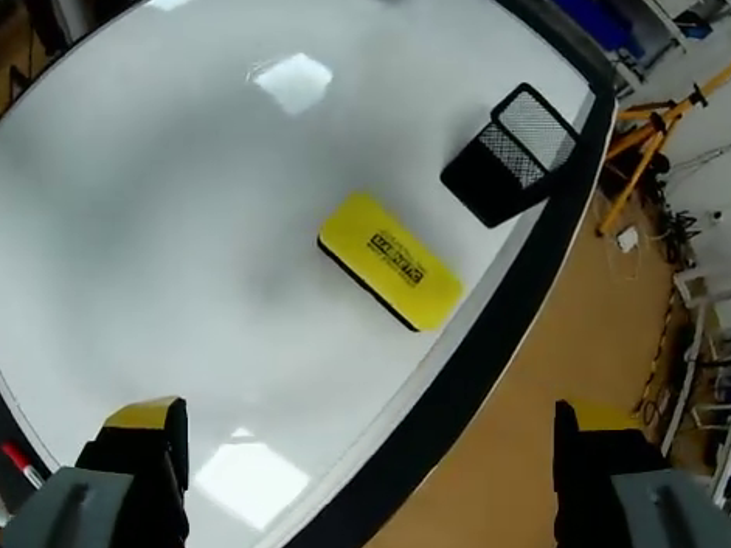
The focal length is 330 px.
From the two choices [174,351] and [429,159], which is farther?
[429,159]

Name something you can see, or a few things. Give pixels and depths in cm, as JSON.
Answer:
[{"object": "holder", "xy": [514, 156], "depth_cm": 20.3}, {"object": "eraser", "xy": [390, 258], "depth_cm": 23.1}]

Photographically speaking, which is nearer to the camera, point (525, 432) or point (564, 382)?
point (525, 432)

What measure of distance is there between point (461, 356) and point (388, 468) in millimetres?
111

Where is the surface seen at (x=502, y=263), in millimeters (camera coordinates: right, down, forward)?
(126, -9, 284)

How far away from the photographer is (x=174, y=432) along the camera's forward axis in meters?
0.085

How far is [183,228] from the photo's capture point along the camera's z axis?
0.744 feet

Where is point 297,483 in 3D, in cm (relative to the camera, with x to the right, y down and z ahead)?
(-5.2, 15.9, 20.8)

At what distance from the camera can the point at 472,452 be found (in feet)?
3.414

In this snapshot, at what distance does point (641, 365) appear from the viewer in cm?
132.8

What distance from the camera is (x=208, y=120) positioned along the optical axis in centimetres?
24.8

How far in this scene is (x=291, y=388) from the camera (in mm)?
223

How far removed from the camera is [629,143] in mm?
1219

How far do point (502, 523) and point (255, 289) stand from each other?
1.444m

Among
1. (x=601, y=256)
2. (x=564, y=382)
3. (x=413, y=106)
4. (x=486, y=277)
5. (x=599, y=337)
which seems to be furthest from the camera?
(x=601, y=256)

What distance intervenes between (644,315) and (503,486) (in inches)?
51.24

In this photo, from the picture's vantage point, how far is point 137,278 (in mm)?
210

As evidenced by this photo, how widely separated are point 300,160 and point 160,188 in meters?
0.123
